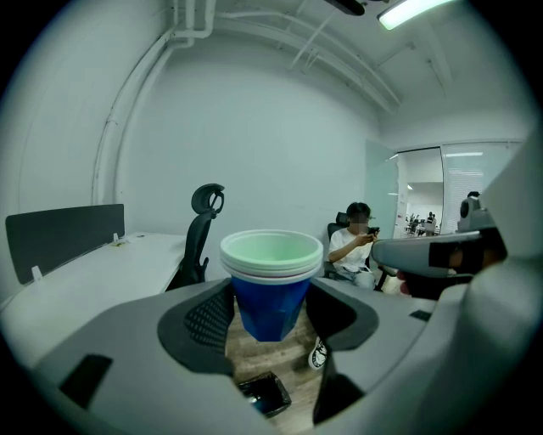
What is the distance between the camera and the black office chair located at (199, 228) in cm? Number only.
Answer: 50.8
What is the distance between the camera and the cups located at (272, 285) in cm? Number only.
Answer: 6.0
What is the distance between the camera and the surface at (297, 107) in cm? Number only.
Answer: 122.1
